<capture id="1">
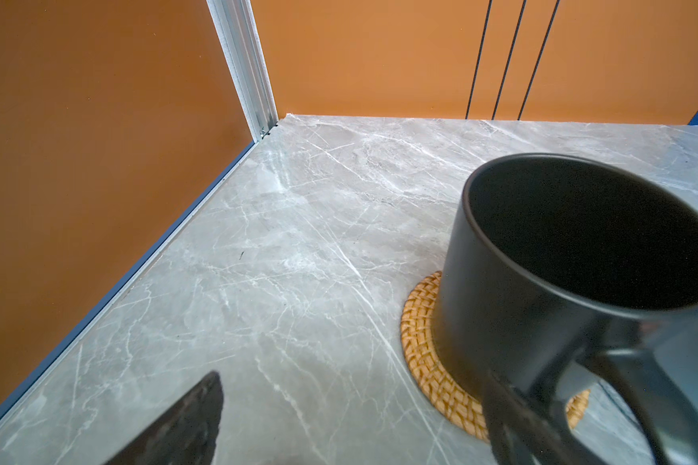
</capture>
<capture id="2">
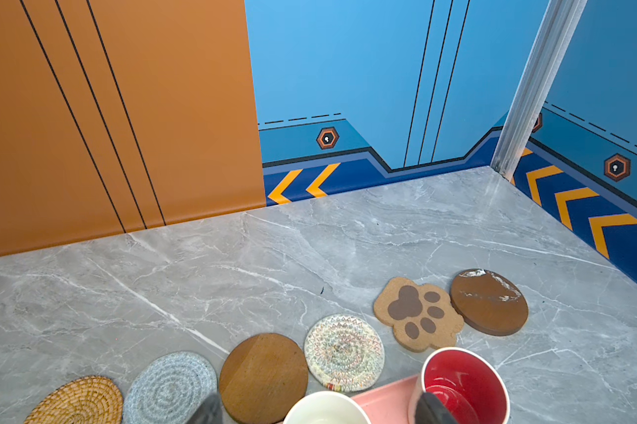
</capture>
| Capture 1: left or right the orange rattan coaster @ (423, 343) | right |
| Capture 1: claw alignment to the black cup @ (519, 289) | right by 5 cm and up by 3 cm |
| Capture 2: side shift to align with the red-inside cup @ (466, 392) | right by 17 cm |
